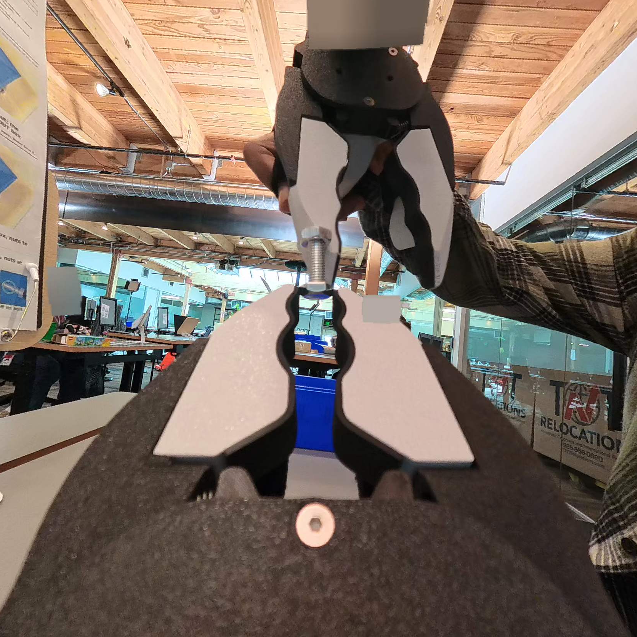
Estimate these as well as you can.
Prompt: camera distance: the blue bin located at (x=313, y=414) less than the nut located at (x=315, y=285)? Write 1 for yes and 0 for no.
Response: 0

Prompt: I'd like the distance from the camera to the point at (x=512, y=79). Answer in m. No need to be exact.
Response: 2.6

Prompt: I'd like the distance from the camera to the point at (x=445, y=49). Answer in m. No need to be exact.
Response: 2.4

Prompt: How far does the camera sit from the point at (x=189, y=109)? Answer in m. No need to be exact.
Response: 3.5

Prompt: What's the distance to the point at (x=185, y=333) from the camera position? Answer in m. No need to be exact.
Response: 3.7

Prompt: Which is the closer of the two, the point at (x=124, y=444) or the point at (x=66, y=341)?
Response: point at (x=124, y=444)

